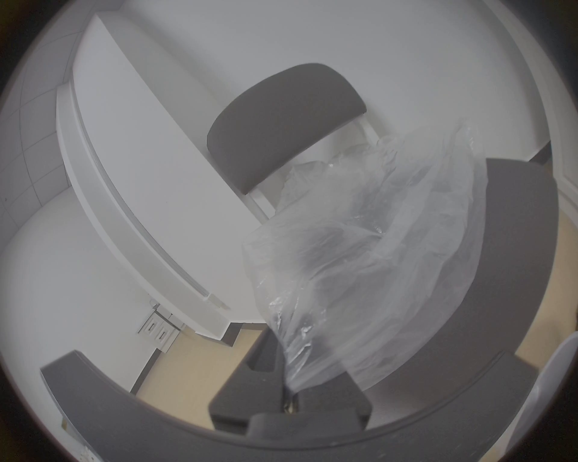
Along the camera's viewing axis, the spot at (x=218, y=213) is 40.0cm out.
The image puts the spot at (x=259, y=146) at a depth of 30.7cm.
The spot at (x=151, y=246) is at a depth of 64.0cm.
